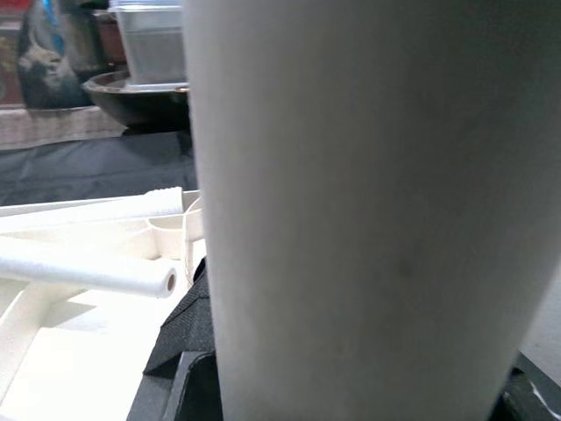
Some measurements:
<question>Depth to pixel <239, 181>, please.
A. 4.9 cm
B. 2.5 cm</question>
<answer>A. 4.9 cm</answer>
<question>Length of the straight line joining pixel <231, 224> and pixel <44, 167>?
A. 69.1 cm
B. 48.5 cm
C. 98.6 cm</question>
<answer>B. 48.5 cm</answer>
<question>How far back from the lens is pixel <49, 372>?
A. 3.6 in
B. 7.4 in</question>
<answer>B. 7.4 in</answer>
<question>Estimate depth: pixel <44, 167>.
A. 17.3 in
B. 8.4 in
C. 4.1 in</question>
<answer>A. 17.3 in</answer>
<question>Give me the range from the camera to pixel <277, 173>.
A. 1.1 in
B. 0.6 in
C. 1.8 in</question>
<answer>C. 1.8 in</answer>
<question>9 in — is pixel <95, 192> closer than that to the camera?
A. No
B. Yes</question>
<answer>A. No</answer>
